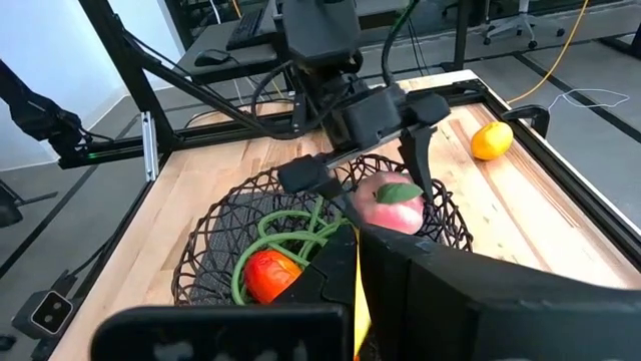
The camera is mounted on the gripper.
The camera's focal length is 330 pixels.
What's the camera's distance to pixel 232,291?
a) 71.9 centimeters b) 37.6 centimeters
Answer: b
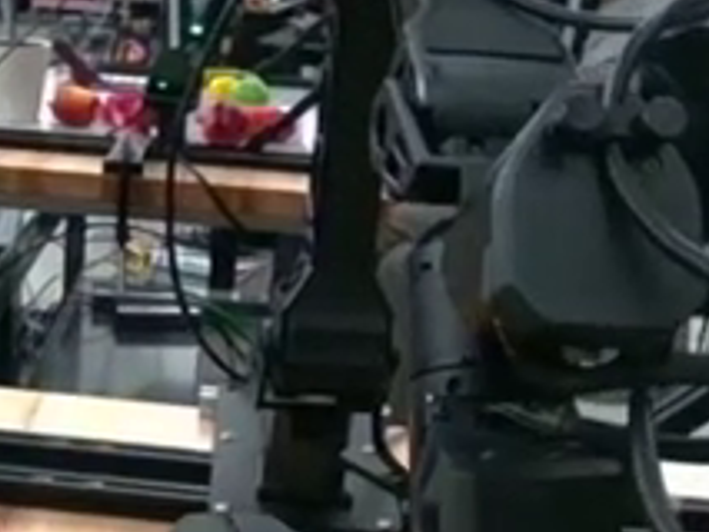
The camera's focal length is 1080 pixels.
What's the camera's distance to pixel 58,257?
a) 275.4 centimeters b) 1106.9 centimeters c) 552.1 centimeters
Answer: a
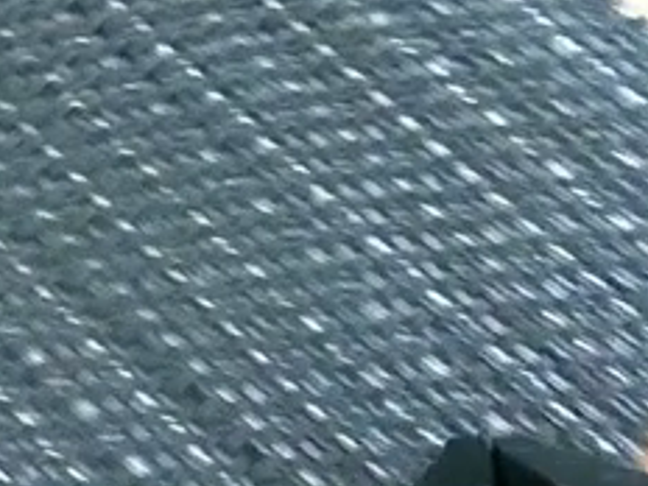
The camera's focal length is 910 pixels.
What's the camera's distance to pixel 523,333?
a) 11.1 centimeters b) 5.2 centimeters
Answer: a
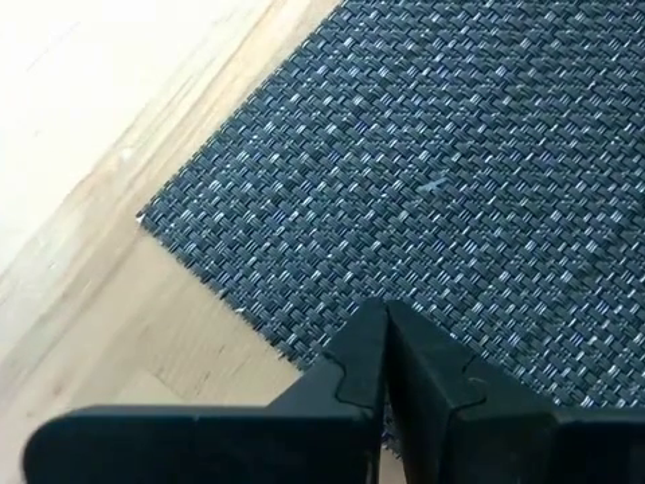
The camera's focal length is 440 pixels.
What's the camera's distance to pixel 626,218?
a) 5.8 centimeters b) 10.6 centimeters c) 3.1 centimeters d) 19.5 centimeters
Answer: b
